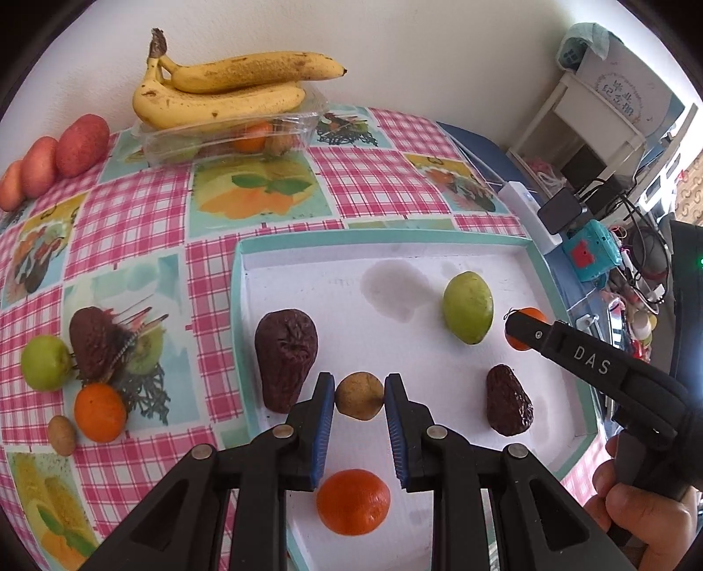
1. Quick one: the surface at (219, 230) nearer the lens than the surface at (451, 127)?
yes
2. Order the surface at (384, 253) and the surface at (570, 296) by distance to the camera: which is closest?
the surface at (384, 253)
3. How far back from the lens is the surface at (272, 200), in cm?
roughly 19.9 cm
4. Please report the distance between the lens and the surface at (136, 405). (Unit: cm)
roughly 11.6 cm
